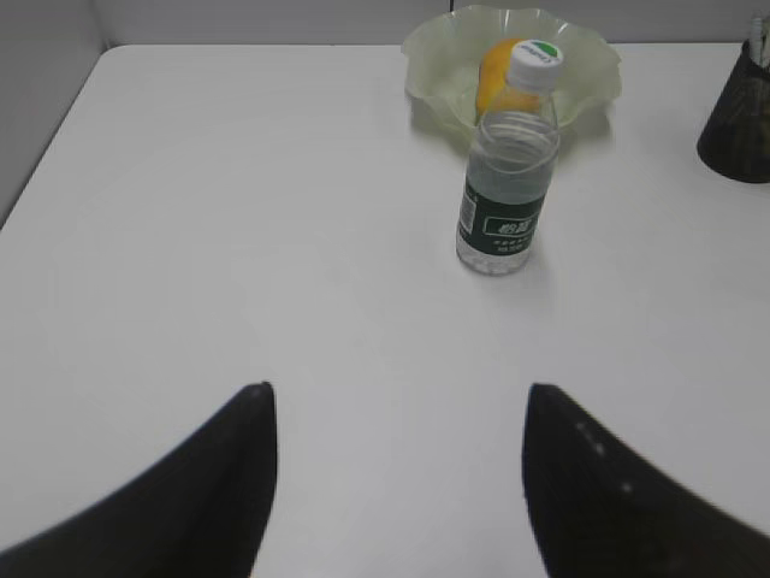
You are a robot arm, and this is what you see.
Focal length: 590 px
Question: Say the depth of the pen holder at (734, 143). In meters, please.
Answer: 0.524

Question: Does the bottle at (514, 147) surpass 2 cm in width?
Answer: yep

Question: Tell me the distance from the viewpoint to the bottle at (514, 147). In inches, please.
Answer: 14.6

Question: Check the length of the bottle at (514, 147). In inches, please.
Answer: 6.6

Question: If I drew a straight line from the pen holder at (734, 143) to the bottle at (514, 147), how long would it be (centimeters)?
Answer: 27.4

